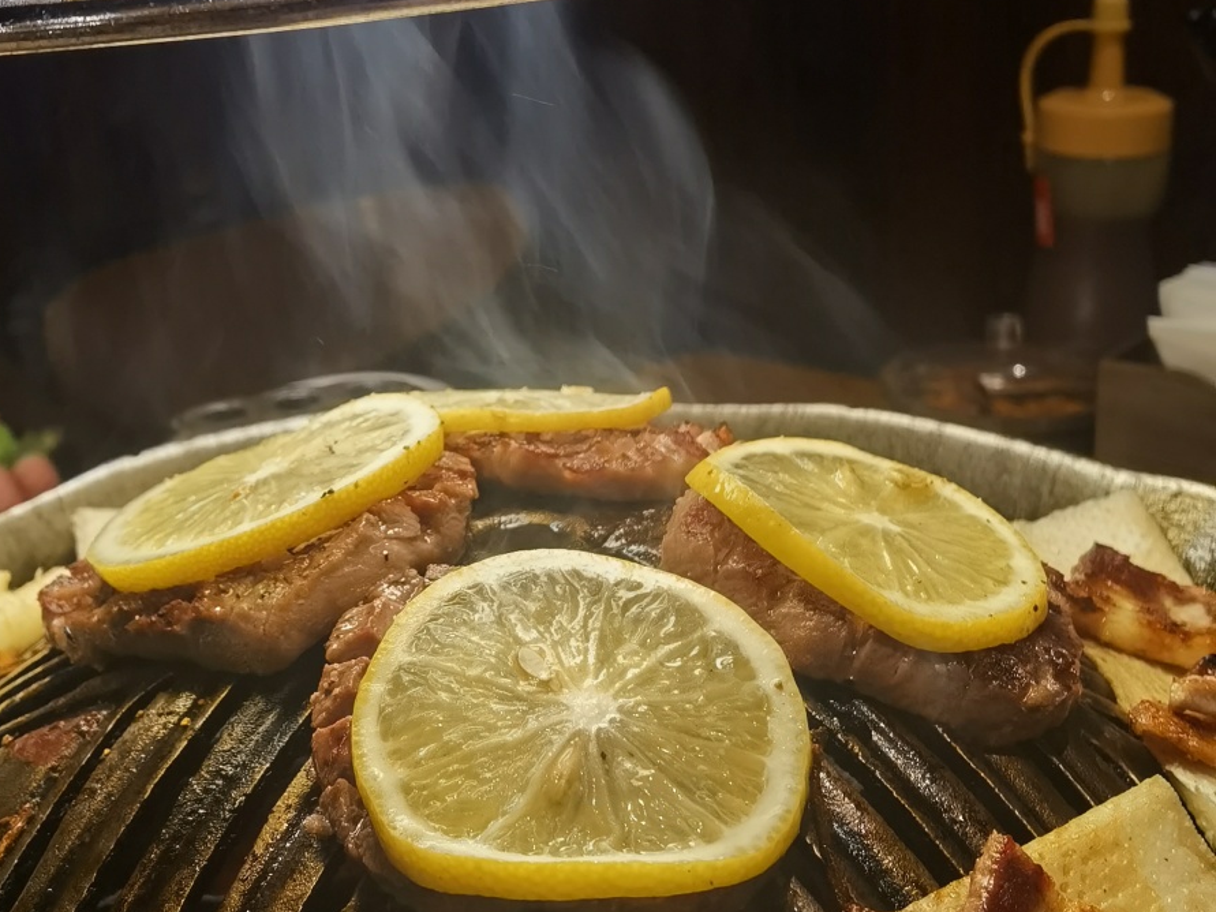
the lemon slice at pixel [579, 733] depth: 28 centimetres.
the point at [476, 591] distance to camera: 31 centimetres.
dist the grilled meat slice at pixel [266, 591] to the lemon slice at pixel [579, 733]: 6 centimetres.
